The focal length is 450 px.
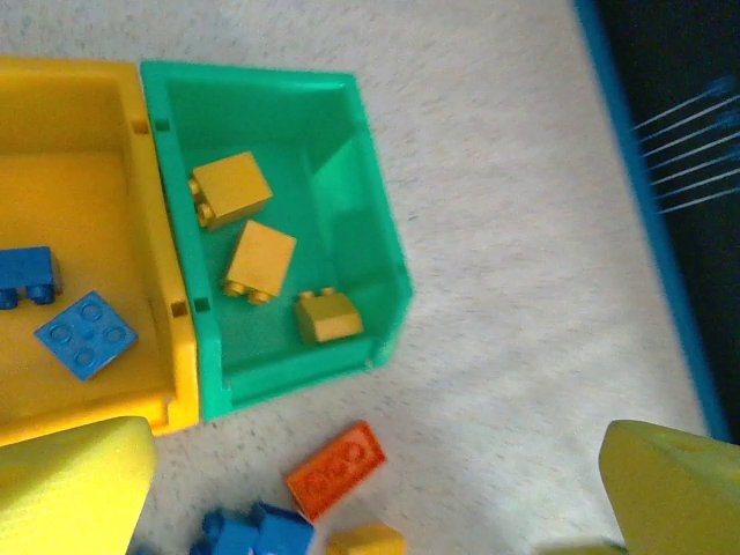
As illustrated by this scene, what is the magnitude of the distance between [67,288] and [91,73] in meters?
0.116

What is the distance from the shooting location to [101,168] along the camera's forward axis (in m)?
0.266

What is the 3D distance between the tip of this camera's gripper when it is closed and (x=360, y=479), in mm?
223

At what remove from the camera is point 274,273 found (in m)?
0.269

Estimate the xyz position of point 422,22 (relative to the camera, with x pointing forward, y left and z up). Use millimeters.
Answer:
(420, -49, 239)

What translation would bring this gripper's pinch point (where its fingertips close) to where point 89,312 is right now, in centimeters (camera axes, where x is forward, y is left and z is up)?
(12.3, 13.7, 1.7)

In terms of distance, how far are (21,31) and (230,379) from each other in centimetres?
24.2

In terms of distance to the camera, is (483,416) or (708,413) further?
(708,413)

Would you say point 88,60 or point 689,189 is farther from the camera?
point 689,189

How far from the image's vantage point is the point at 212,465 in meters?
0.267

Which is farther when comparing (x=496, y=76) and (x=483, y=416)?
(x=496, y=76)

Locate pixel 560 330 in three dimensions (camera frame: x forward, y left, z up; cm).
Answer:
(42.3, -17.9, -5.0)

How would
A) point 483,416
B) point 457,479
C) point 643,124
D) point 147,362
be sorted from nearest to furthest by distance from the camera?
point 147,362
point 457,479
point 483,416
point 643,124

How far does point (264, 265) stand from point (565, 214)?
331mm

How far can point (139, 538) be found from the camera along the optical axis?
0.243 metres

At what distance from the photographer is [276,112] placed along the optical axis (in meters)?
0.275

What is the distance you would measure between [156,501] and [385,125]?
0.311 m

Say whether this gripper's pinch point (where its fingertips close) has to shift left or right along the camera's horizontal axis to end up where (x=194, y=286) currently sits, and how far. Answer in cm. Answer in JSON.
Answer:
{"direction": "left", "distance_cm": 8.1}

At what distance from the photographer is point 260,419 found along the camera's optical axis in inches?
11.19

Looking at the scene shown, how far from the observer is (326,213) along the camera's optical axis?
0.315 meters

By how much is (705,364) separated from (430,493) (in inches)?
16.28

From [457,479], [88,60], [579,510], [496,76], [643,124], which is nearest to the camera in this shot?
[88,60]

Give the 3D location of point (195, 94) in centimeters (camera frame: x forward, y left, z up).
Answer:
(23.6, 9.2, 9.7)

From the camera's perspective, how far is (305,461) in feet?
0.956

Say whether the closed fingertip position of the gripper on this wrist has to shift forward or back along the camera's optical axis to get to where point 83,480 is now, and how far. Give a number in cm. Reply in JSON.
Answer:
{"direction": "back", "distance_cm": 2.0}

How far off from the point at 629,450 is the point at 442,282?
28.9 centimetres

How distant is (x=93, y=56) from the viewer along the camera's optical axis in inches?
11.06
